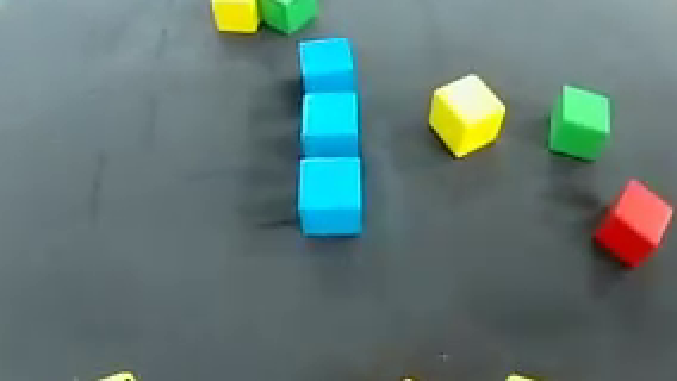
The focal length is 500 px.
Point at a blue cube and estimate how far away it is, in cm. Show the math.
Pixel: (330, 201)
Edges: (330, 158), (330, 234)
Size in the image = 234 - 158 = 76 px
True size: about 3.9 cm
Distance = focal length * true size / size in the image = 500 * 3.9 / 76 = 25.7 cm
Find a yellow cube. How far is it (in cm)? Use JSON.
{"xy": [468, 117], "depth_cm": 26.2}
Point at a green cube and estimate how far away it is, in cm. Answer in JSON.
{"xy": [585, 113], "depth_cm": 26.0}
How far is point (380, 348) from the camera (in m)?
0.233
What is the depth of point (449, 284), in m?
0.247
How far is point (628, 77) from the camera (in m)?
0.313
